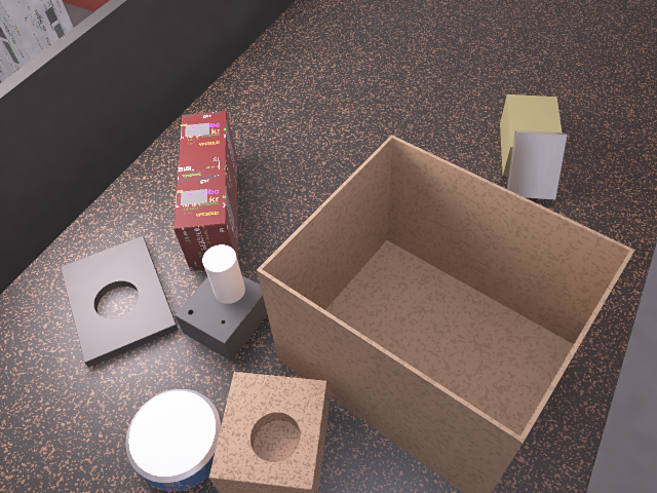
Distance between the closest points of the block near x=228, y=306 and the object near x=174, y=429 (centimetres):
5.1
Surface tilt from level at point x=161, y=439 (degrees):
0
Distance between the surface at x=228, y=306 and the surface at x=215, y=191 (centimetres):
12.9
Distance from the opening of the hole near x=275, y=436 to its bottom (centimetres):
1.9
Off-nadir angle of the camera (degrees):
37
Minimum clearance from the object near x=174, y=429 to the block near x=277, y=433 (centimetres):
0.5
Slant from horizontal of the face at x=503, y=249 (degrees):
90
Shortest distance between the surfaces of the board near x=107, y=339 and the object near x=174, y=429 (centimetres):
7.8
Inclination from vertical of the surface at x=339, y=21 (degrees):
90
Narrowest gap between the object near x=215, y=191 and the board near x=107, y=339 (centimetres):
3.5
